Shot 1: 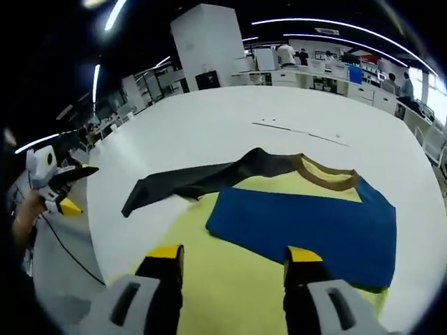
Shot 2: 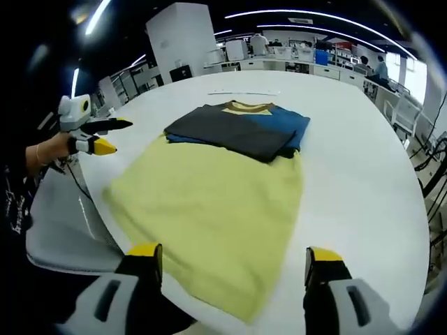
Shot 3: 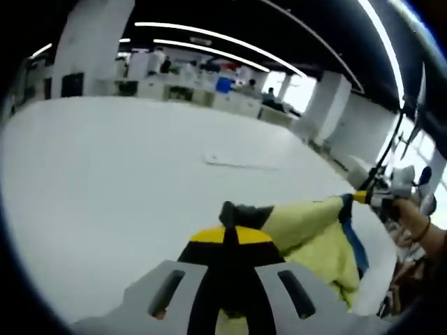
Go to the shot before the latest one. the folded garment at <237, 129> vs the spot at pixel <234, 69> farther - The spot at pixel <234, 69>
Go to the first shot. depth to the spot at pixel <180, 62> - 241.6 cm
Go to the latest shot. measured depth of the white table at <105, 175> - 21.0 cm
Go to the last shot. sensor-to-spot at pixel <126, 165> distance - 25.4 cm
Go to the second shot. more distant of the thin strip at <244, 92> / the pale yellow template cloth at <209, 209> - The thin strip
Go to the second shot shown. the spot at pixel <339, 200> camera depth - 15.7 cm
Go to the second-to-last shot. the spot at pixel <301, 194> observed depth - 17.6 cm
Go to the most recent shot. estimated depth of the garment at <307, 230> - 19.0 cm
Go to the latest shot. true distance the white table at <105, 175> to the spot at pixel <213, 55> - 670.0 cm
